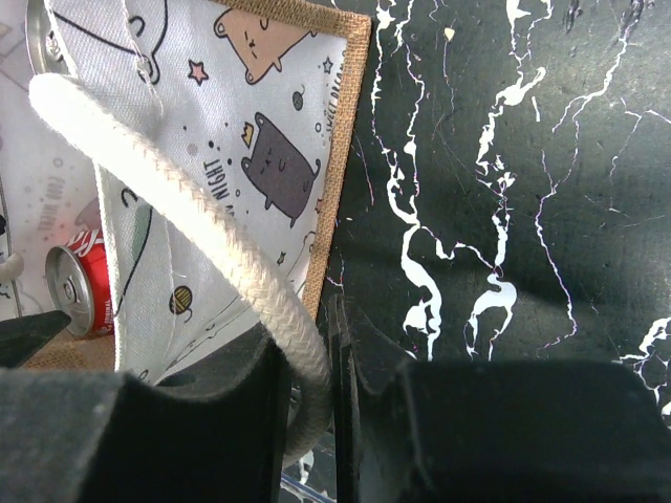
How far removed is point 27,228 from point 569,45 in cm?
30.2

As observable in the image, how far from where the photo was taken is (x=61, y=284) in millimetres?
237

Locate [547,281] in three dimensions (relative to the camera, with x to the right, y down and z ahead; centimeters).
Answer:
(10.2, 1.2, 19.7)

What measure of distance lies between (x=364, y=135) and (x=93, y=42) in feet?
0.47

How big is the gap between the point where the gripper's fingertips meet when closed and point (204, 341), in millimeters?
70

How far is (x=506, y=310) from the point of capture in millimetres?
211

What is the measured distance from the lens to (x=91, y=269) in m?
0.22

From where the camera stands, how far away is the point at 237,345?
0.335ft

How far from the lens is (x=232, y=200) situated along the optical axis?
186 mm

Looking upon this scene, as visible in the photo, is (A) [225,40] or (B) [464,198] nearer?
(A) [225,40]

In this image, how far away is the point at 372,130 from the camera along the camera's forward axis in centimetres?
23.2

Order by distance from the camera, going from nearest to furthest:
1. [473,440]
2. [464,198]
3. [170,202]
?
[473,440] < [170,202] < [464,198]

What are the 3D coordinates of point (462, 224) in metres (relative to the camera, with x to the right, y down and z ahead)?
(0.066, -0.016, 0.215)

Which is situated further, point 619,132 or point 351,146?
point 351,146

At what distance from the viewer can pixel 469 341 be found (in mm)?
226

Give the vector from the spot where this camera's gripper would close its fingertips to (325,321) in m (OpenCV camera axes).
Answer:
(0.001, 0.028, 0.131)

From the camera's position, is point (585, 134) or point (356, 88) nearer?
point (585, 134)

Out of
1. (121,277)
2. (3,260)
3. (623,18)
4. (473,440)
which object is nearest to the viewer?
(473,440)

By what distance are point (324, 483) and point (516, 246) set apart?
23.8 cm

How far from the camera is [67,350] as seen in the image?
213 mm

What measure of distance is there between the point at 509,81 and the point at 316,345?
16.0cm

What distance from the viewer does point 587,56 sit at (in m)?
0.17

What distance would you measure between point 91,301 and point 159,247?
0.10 meters

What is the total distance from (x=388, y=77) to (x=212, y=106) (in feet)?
0.34

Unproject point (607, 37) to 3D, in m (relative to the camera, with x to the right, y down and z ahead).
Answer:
(0.110, -0.089, 0.166)

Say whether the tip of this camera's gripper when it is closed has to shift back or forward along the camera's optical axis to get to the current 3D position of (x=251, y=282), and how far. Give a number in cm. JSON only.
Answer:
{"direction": "back", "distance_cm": 6.0}

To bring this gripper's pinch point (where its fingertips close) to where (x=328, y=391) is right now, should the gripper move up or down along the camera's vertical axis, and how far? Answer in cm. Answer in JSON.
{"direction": "down", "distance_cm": 1.9}
